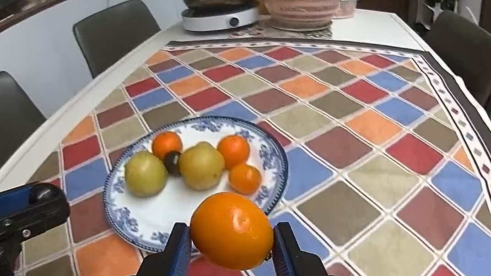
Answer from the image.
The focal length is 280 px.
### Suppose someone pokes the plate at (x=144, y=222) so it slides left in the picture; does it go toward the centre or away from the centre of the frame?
away from the centre

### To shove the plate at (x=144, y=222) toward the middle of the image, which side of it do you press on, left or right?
left

